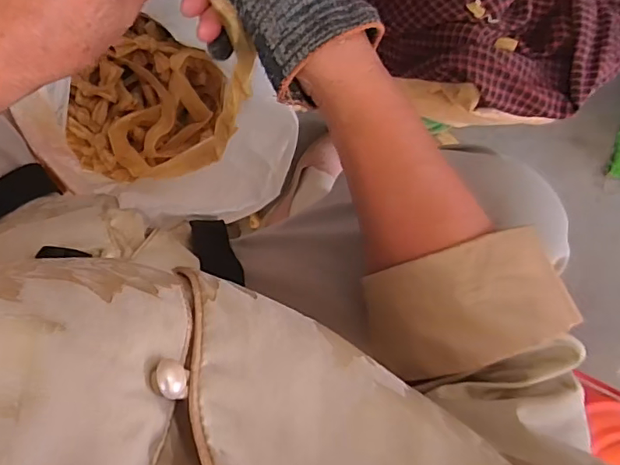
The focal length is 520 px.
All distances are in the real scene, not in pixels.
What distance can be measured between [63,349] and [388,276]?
8.45 inches

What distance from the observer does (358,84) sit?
0.900 ft

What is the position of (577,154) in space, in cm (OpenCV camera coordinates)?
(43.5, -13.6, 92.8)

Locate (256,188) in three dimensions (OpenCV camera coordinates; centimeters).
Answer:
(-5.9, -4.9, 54.7)

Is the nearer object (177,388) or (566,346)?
(177,388)

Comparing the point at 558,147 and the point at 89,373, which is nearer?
the point at 89,373

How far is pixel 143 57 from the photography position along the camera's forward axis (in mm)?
636

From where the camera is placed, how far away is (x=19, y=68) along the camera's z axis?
0.227m

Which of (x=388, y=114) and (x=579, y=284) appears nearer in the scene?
(x=388, y=114)

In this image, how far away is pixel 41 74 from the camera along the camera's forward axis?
0.237 meters

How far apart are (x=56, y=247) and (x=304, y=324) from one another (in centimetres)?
15.9

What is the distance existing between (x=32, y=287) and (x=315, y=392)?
0.103m

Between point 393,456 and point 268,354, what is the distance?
57mm

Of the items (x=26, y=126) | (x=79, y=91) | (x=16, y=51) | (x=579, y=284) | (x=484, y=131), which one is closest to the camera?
(x=16, y=51)

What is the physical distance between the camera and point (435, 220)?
0.299m

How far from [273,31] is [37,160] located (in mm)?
283

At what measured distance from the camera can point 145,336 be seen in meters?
0.160

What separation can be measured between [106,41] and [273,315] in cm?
16.4

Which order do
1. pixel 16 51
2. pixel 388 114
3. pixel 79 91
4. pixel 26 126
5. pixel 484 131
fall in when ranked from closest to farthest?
pixel 16 51 < pixel 388 114 < pixel 26 126 < pixel 79 91 < pixel 484 131

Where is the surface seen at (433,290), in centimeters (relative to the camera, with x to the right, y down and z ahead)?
(6.5, 3.0, 30.2)

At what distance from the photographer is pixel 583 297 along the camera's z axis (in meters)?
1.025

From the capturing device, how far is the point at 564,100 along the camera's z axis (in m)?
0.547

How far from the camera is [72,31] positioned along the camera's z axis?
0.232 m
